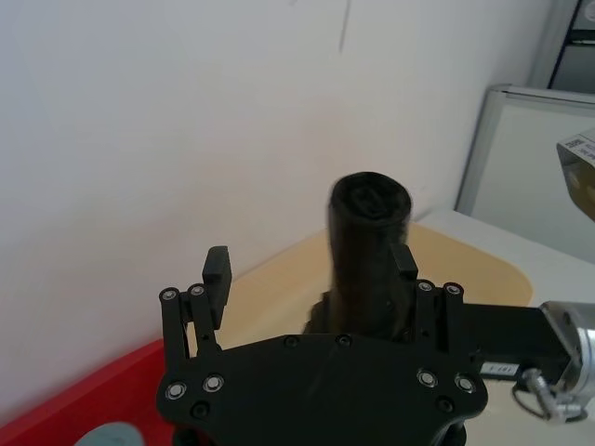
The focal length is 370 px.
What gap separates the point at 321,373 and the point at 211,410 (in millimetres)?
32

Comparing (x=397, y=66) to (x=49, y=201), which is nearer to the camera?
(x=49, y=201)

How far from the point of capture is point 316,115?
0.41 m

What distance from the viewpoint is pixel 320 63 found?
382 millimetres

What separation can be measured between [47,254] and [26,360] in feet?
0.28

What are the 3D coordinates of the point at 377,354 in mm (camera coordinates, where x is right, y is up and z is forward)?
(25, -40, 111)

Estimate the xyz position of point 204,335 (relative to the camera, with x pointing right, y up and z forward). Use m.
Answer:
(-0.034, -0.042, 0.137)

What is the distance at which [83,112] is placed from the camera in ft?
0.80

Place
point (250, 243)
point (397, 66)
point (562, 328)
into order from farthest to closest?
point (397, 66)
point (250, 243)
point (562, 328)

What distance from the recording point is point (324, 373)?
10.5cm

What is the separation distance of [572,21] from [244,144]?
1.00 m

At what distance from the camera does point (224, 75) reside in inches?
12.12

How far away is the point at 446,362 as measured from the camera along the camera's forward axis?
109 millimetres

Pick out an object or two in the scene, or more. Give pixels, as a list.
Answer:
- bag (369, 242)

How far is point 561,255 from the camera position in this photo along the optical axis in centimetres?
64.8

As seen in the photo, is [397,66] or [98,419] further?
[397,66]

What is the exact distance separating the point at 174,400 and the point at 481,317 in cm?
19.6

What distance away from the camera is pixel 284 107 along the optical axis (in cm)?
37.1
